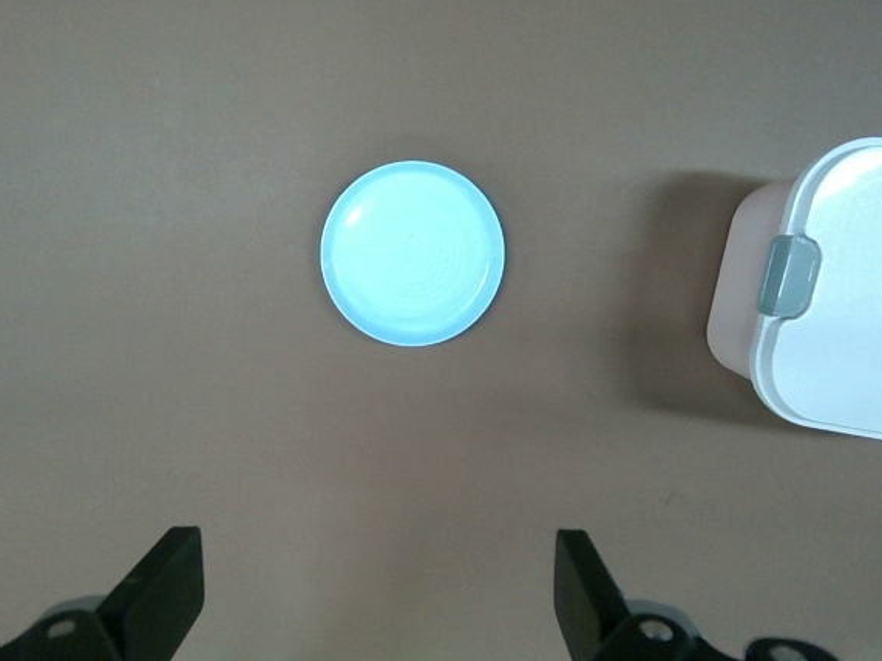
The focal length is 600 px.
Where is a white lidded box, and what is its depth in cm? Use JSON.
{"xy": [844, 292], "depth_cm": 47.9}
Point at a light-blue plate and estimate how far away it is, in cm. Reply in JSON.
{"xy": [411, 255], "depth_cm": 61.5}
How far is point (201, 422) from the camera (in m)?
0.646
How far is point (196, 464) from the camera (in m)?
0.653
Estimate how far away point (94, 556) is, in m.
0.669
